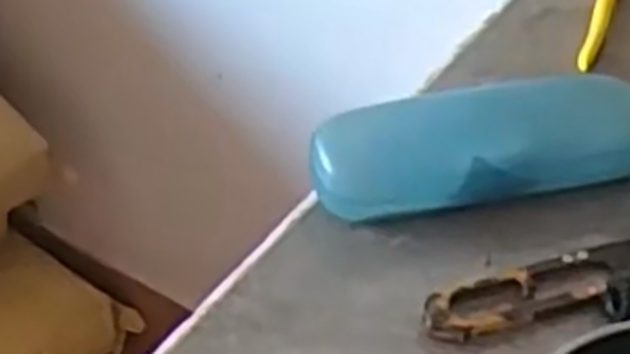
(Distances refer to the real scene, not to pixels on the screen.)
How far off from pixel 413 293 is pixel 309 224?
55mm

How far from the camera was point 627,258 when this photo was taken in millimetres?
452

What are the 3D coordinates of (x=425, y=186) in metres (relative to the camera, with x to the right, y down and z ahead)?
(0.046, 0.004, 0.456)

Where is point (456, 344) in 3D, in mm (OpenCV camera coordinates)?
(53, 63, 415)

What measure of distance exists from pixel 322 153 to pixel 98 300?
3.141 ft

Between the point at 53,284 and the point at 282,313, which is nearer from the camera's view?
the point at 282,313

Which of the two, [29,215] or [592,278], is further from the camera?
[29,215]

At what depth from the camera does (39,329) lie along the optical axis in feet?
4.276

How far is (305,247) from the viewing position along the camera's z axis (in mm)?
453

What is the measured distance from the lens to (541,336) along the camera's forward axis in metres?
0.421

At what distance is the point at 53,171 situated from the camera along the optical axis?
1.163m

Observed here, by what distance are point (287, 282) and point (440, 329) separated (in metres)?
0.064

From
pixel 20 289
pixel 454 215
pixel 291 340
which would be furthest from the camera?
pixel 20 289

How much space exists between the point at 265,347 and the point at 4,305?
0.961 metres

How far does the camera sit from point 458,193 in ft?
1.501

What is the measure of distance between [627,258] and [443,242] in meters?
0.074

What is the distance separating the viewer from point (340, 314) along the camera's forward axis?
424 millimetres

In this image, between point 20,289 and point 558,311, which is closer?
point 558,311

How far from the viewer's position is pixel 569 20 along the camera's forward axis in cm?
58.5

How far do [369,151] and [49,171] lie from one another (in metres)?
0.767

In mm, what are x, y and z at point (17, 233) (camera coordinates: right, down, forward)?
(-369, 70, 1355)

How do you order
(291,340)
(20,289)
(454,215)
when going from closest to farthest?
(291,340)
(454,215)
(20,289)

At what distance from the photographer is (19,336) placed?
4.213 feet
